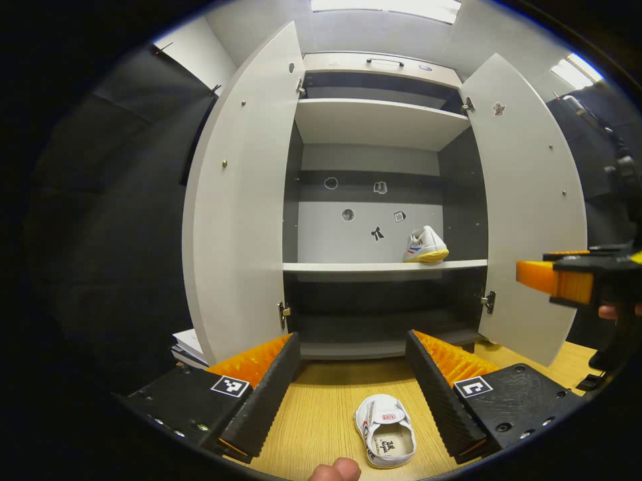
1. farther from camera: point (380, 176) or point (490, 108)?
point (380, 176)
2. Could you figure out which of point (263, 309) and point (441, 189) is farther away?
point (441, 189)
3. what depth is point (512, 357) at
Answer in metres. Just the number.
0.316
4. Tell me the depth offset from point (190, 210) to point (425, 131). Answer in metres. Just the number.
0.347
